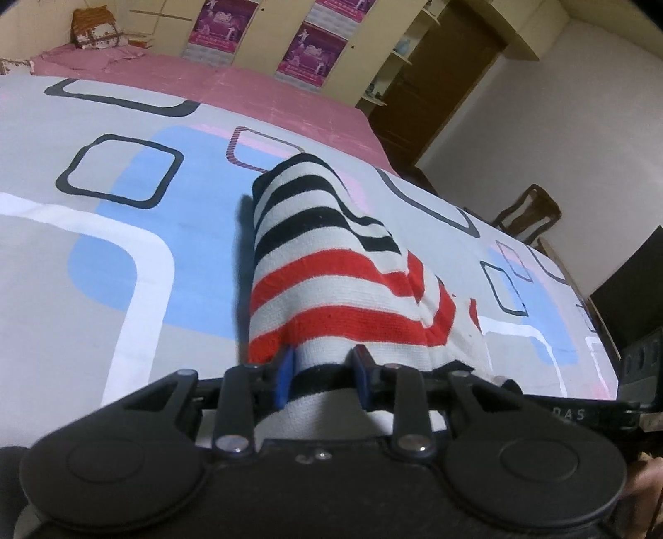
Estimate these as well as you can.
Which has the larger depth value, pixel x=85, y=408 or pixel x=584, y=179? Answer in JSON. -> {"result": "pixel x=584, y=179"}
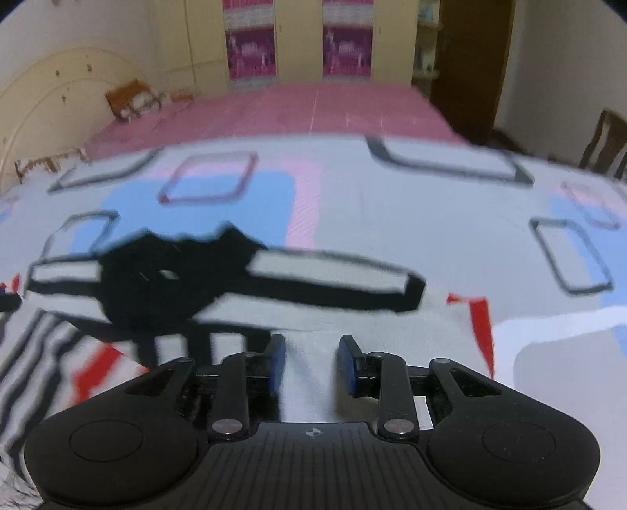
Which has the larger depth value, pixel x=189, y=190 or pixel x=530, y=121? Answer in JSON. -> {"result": "pixel x=530, y=121"}
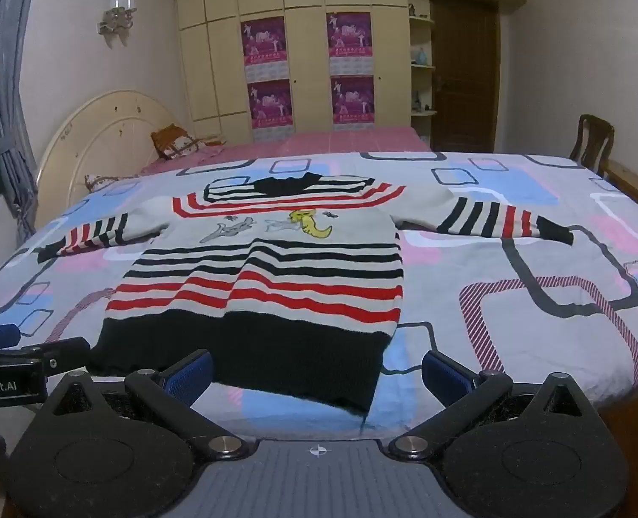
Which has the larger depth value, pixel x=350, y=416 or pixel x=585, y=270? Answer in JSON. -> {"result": "pixel x=585, y=270"}
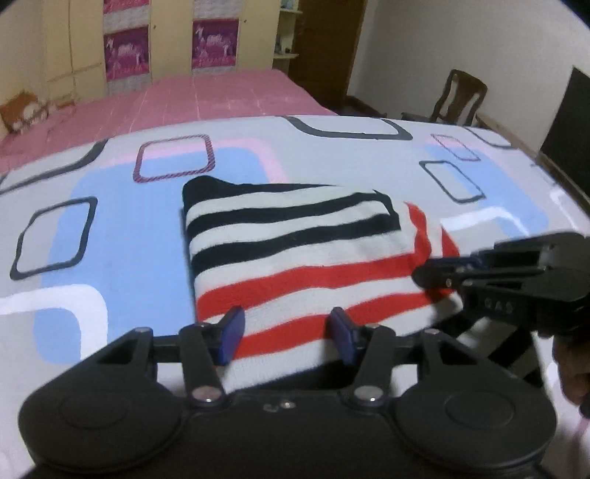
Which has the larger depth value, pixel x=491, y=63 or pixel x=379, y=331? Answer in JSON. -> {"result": "pixel x=491, y=63"}
